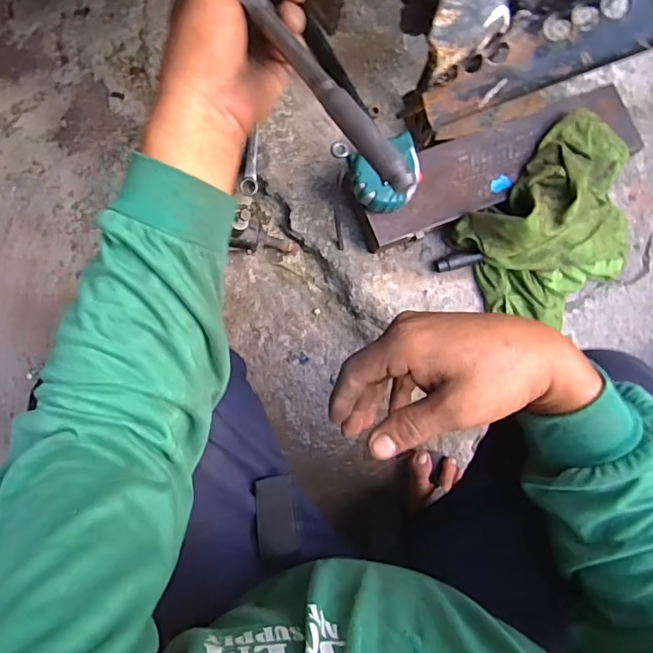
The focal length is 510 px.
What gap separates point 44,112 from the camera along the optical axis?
0.746m

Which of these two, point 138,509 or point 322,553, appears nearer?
point 138,509

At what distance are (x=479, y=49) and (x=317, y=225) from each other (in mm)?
437

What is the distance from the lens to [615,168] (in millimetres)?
727

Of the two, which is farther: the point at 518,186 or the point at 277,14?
the point at 518,186

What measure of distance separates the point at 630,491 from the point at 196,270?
0.301 metres

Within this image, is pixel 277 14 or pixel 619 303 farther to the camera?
pixel 619 303

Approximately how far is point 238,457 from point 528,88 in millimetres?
346

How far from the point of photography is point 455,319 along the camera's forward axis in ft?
1.031

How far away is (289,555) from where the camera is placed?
44.6cm

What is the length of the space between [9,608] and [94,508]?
2.09 inches

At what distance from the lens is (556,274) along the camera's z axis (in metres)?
0.729

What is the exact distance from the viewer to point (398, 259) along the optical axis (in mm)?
738

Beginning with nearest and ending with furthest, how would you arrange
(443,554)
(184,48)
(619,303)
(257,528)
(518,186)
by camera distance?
(184,48) < (257,528) < (443,554) < (518,186) < (619,303)

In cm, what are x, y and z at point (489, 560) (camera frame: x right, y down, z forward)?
(14.6, 20.8, 47.5)

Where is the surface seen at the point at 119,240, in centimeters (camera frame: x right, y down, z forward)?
(-12.6, -5.3, 30.0)

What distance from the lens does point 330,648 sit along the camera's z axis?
276 mm

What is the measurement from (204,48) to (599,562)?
0.408m

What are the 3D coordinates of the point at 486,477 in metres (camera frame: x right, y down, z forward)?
(0.147, 0.138, 0.485)

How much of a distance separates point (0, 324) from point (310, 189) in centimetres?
49.0

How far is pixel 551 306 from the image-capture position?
73.8 cm

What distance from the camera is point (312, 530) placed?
484mm

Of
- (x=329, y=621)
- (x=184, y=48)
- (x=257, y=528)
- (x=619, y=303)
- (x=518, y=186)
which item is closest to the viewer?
(x=184, y=48)
